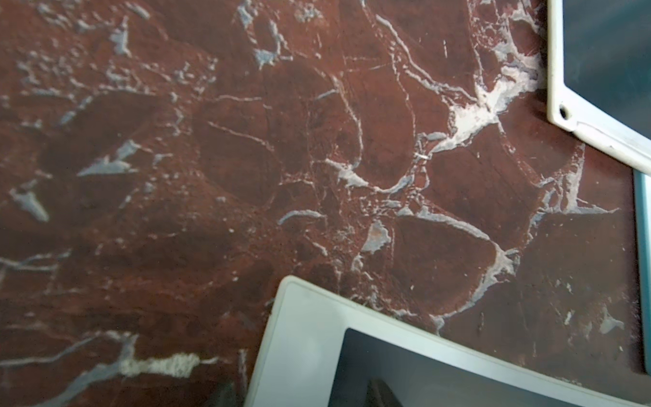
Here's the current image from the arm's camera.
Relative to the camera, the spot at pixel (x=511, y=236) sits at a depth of 17 centimetres.
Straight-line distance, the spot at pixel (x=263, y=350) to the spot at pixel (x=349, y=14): 13 centimetres.
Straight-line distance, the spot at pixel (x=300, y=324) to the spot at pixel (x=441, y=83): 12 centimetres.
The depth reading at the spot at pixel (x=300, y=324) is 11 centimetres.
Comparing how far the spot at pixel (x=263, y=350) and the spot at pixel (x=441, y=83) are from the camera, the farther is the spot at pixel (x=441, y=83).
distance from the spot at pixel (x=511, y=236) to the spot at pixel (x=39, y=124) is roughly 19 centimetres
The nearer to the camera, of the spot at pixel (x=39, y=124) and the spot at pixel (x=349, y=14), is the spot at pixel (x=39, y=124).
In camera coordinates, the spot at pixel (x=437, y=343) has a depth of 13 centimetres.
